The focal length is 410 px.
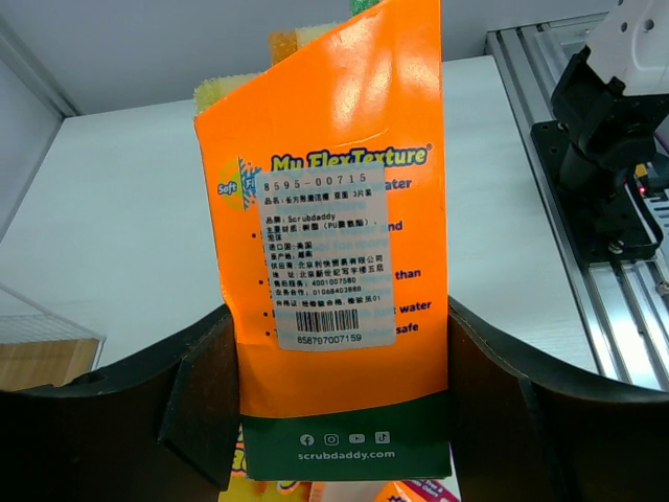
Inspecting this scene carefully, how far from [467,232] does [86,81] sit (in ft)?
2.192

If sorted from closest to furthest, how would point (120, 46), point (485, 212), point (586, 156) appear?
point (586, 156) < point (485, 212) < point (120, 46)

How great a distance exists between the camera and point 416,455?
122mm

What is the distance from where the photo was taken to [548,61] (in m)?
0.565

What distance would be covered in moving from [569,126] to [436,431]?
0.340 metres

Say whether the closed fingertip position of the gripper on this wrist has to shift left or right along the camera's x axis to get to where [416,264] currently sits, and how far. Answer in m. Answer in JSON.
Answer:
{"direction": "right", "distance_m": 0.019}

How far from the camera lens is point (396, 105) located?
0.324 feet

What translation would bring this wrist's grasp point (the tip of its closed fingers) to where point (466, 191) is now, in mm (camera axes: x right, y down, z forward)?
(147, -89, 327)

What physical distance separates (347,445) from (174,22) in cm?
66.8

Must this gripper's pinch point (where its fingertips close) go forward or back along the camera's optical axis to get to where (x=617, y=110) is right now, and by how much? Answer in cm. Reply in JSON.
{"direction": "forward", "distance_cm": 16.7}

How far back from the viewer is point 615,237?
1.318 ft

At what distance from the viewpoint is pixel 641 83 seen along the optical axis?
0.297 m

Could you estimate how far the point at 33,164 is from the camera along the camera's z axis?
64.2 centimetres

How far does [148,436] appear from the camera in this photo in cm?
7.0

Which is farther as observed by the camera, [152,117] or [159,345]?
[152,117]

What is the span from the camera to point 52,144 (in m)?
0.659

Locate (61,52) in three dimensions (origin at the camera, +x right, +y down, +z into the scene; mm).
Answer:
(-439, -313, 636)

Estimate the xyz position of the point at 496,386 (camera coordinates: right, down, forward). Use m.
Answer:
(0.032, 0.028, 0.083)

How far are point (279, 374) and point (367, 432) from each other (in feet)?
0.102

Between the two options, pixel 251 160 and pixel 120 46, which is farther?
pixel 120 46

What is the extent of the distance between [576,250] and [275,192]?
394 millimetres

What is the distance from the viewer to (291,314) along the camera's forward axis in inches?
4.41

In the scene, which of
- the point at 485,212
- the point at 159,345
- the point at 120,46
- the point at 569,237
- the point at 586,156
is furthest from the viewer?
the point at 120,46

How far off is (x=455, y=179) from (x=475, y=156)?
4.4 centimetres

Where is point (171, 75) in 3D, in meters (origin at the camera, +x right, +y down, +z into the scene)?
(-0.278, -0.291, 0.671)

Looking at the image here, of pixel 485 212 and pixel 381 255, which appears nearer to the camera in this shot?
pixel 381 255

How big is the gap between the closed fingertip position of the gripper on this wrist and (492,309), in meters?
0.293
